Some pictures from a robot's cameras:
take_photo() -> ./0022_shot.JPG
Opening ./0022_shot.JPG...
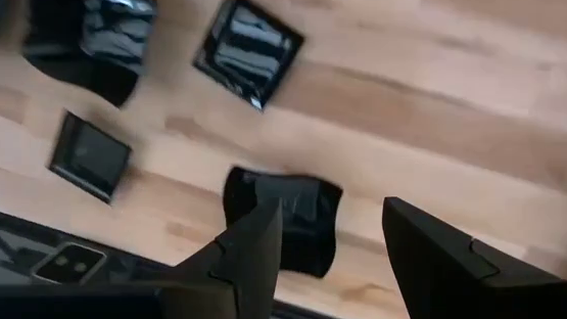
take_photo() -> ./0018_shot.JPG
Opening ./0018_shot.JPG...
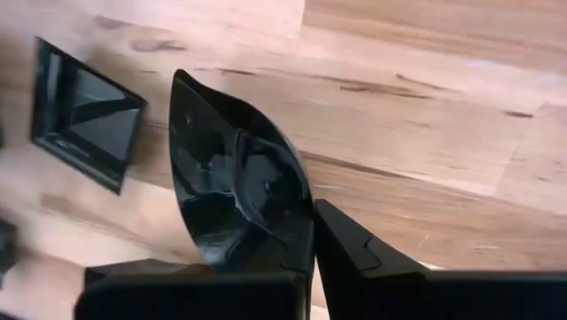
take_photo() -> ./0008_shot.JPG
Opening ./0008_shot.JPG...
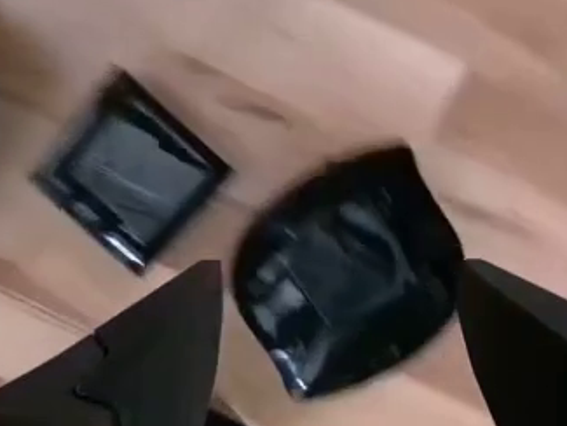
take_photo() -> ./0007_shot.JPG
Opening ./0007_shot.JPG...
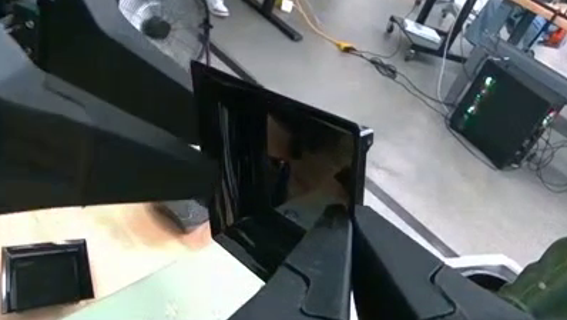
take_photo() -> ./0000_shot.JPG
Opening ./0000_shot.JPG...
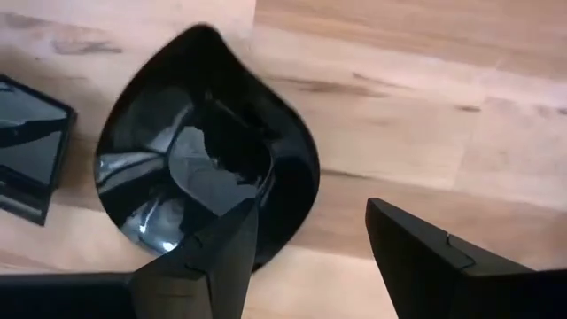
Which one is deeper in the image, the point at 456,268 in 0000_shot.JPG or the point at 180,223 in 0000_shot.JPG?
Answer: From the camera's viewpoint, the farther of the point at 180,223 in 0000_shot.JPG and the point at 456,268 in 0000_shot.JPG is the point at 180,223 in 0000_shot.JPG.
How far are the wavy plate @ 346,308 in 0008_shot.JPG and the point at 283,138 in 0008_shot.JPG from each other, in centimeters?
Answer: The distance from the wavy plate @ 346,308 in 0008_shot.JPG to the point at 283,138 in 0008_shot.JPG is 7.3 cm.
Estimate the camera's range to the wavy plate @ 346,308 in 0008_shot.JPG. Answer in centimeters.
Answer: The scene depth at the wavy plate @ 346,308 in 0008_shot.JPG is 23.0 cm.
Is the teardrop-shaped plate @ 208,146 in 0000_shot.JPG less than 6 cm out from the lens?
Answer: No
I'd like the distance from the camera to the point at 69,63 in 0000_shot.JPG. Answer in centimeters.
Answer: The camera is separated from the point at 69,63 in 0000_shot.JPG by 12.3 cm.
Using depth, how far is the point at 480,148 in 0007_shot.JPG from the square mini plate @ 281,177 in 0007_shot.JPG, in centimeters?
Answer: The Euclidean distance from the point at 480,148 in 0007_shot.JPG to the square mini plate @ 281,177 in 0007_shot.JPG measures 288.0 cm.
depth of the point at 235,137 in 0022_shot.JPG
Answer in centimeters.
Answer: The camera is separated from the point at 235,137 in 0022_shot.JPG by 27.2 cm.
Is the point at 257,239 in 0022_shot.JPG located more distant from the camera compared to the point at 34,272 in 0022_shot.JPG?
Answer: No
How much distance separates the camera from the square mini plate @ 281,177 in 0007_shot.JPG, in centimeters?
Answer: The range from the camera to the square mini plate @ 281,177 in 0007_shot.JPG is 12.9 cm.
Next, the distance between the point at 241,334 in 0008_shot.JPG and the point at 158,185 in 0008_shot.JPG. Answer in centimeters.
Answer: Measured point to point, the point at 241,334 in 0008_shot.JPG and the point at 158,185 in 0008_shot.JPG are 7.6 cm apart.
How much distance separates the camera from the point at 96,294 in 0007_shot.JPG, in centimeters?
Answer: The camera sees the point at 96,294 in 0007_shot.JPG at a depth of 39.6 cm.
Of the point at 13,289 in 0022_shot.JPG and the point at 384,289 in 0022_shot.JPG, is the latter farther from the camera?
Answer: Yes
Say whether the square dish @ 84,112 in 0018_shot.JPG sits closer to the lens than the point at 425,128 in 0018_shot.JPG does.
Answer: No
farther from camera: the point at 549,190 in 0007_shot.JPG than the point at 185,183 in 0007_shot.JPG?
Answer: Yes
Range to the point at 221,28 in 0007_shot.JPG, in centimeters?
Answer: The point at 221,28 in 0007_shot.JPG lies at roughly 290.4 cm from the camera.
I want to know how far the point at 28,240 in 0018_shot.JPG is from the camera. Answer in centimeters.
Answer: The point at 28,240 in 0018_shot.JPG is at a depth of 22.3 cm.
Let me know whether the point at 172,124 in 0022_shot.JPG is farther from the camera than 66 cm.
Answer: No
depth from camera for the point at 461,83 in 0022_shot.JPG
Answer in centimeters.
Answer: The point at 461,83 in 0022_shot.JPG has a depth from the camera of 22.2 cm.
